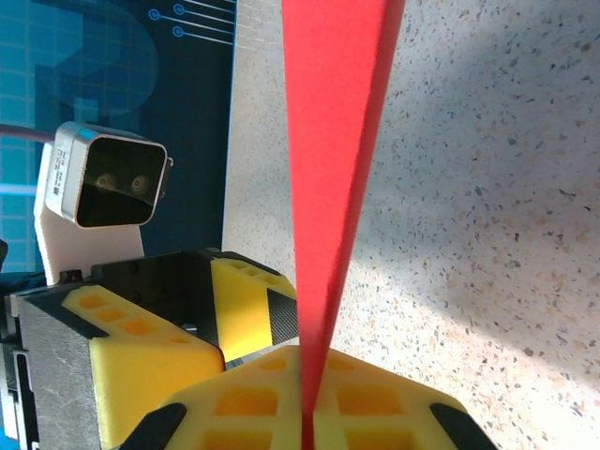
Along the viewing direction, how far away is the point at (x=430, y=101) in cm? Leave out the unit. 20.7
How far back from the lens is the point at (x=393, y=235) in cm? Leave out the unit. 23.4
Quick sanity check: the point at (x=54, y=76) more than 20 centimeters out from the camera? yes
Okay, the point at (x=516, y=302) versus the point at (x=348, y=118): which one's closer to the camera? point at (x=348, y=118)
